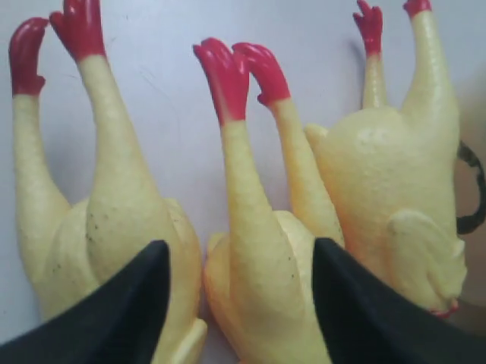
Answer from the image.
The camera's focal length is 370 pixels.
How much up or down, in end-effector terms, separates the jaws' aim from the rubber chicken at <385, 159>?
Should be 5mm up.

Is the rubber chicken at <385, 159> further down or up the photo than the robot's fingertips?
The rubber chicken at <385, 159> is further up in the photo.

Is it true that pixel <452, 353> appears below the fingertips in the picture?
Yes.

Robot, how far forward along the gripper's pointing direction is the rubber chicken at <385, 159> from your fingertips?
Looks like 92mm.

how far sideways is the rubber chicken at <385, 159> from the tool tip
For the rubber chicken at <385, 159>: 78mm right.

